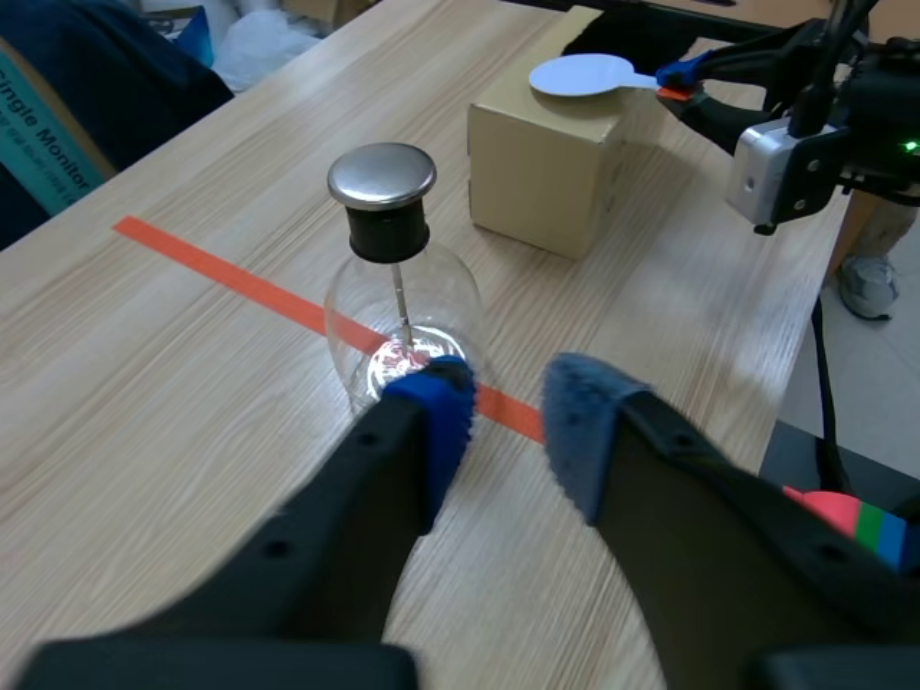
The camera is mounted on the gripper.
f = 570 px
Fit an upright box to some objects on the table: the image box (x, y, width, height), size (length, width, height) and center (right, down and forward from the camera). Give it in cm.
clear glass jar: [325, 144, 161, 269]; [8.5, 5.4, 15.4]; [-3.3, -2.2, 30.9] cm

